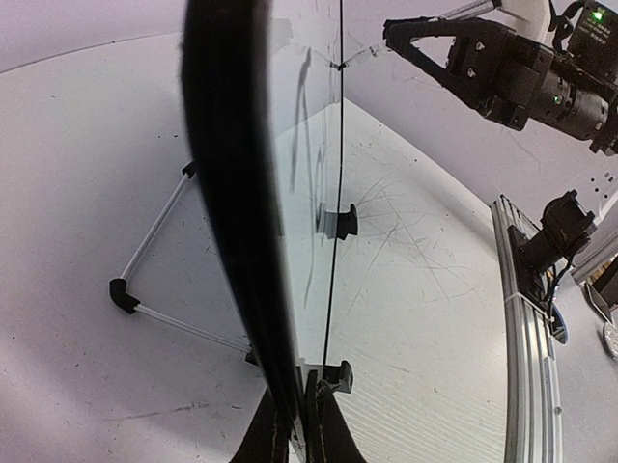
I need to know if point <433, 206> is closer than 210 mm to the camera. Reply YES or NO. NO
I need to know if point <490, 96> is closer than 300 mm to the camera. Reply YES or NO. YES
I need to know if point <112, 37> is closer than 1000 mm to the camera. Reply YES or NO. YES
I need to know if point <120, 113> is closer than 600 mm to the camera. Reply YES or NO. YES
